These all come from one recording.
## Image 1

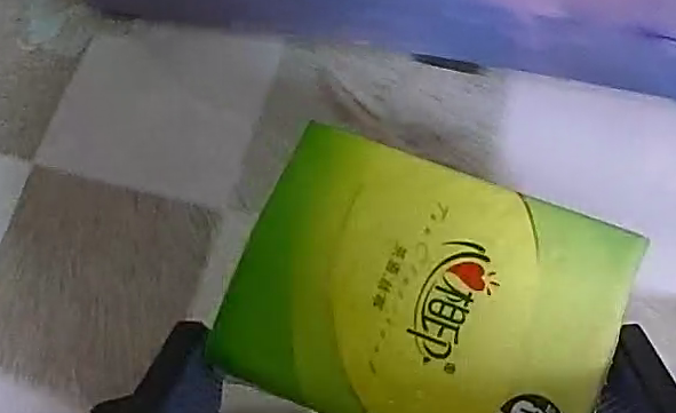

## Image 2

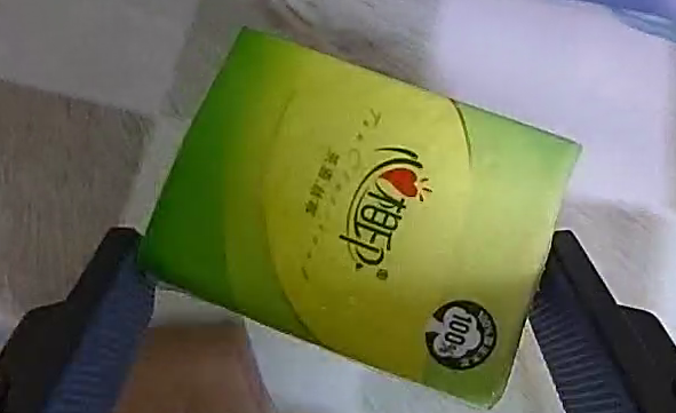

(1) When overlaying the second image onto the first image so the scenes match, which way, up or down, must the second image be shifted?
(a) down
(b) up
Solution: (a)
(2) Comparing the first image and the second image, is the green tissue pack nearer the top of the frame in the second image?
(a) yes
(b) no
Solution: (a)
